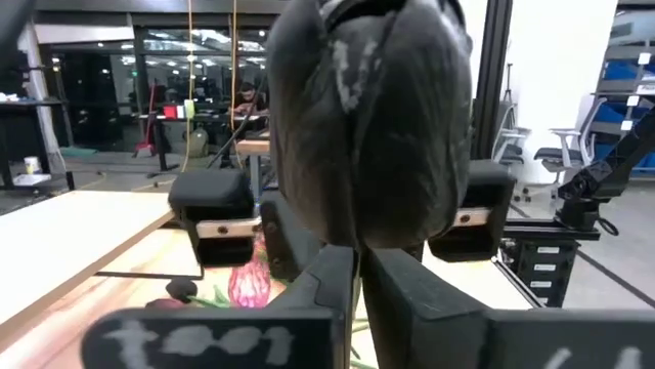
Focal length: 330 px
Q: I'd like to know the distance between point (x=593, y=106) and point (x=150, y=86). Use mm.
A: About 5528 mm.
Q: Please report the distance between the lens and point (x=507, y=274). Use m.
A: About 0.584 m.
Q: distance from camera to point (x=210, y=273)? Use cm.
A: About 56.8 cm.
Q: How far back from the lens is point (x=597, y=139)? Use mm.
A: About 3833 mm.
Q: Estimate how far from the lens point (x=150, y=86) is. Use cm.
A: About 461.4 cm.
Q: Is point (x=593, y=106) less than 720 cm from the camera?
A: Yes.
